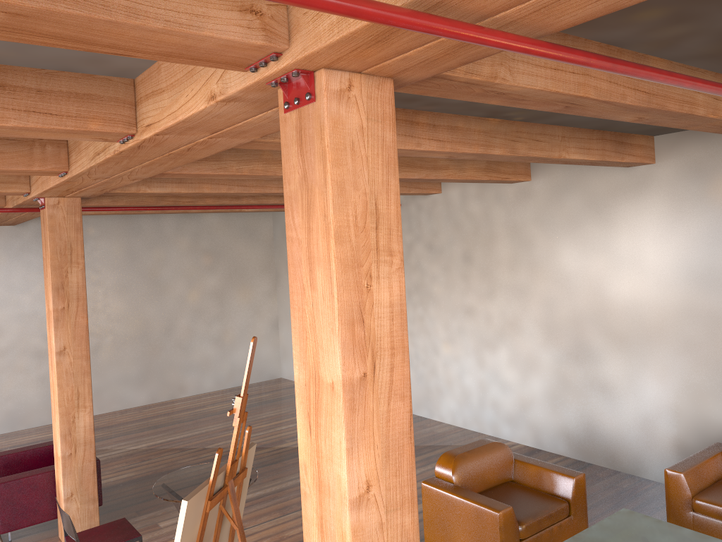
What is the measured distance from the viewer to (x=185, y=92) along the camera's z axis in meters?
2.56

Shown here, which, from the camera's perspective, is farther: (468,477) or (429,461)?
(429,461)

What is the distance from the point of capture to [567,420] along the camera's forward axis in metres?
6.97

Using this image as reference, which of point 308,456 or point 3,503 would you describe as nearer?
point 308,456

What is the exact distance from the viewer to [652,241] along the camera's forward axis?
6.10 m

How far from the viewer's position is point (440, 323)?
8524mm

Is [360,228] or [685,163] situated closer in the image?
[360,228]

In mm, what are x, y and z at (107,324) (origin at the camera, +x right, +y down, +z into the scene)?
(-4146, 1354, 10217)

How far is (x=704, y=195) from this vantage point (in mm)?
5690

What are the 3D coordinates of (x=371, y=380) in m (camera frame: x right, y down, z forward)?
(0.04, 0.45, 2.03)

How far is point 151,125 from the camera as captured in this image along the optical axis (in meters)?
2.90

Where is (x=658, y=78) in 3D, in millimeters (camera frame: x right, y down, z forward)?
(1001, -549, 2099)

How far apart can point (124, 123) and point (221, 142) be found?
476 mm

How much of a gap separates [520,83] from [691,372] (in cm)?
453

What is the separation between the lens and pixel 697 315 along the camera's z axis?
5787 mm

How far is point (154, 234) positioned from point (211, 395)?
9.76 ft

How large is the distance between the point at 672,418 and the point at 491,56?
4991 mm

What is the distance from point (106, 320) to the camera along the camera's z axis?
1020 centimetres

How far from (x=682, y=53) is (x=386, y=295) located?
2205mm

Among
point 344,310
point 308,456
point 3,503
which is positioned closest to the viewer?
point 344,310

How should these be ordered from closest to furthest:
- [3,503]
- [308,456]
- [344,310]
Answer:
[344,310] < [308,456] < [3,503]

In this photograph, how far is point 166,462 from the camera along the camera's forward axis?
758cm

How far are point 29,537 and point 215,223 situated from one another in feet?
21.2
